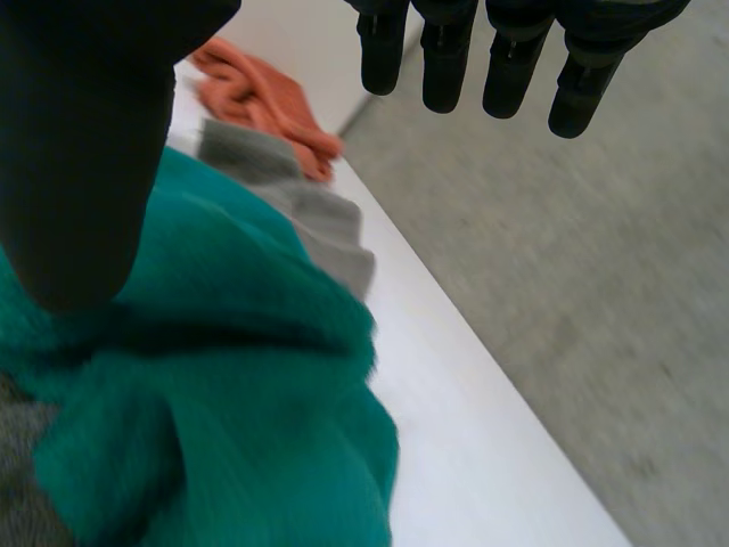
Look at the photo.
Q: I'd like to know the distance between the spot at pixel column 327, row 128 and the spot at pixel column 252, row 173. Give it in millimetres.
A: 515
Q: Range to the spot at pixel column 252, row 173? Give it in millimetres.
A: 451
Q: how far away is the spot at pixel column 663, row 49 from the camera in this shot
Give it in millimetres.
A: 594
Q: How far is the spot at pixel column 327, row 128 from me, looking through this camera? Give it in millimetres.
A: 926
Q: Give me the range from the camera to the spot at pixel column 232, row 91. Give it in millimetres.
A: 550
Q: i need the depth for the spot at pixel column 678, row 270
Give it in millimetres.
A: 549
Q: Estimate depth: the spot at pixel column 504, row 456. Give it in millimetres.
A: 477
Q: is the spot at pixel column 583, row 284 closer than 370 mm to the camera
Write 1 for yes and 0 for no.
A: 0
